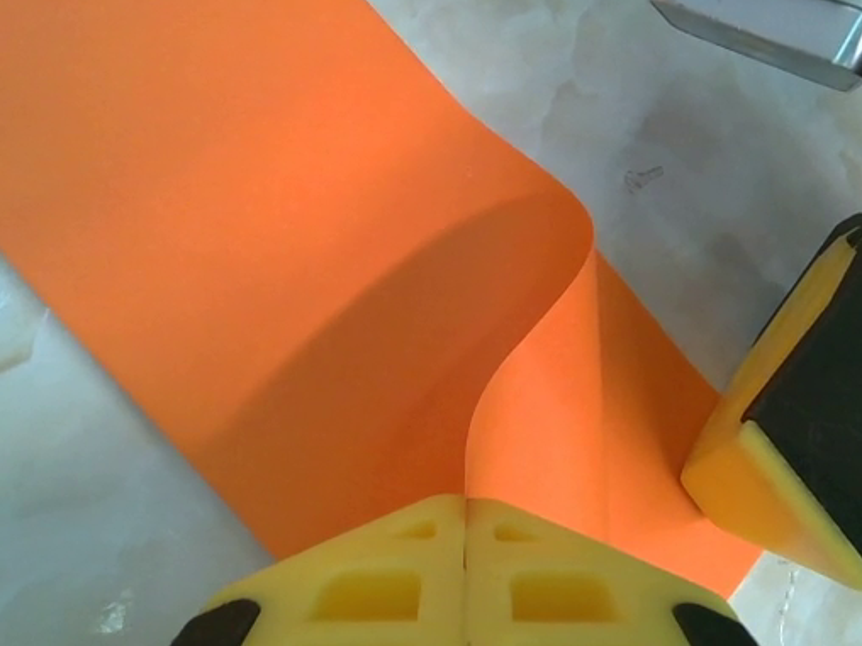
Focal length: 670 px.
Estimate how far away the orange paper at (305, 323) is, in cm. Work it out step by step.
Physical span ≈ 9.7 cm
Endpoints: (173, 443), (504, 144)
Apparent span = √((504 - 173)² + (443 - 144)²) = 446 px
Depth = focal length · physical span / apparent span = 670 · 9.7 / 446 = 14.6 cm
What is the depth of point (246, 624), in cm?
6.1
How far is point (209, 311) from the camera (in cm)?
12.9
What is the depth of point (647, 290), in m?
0.161
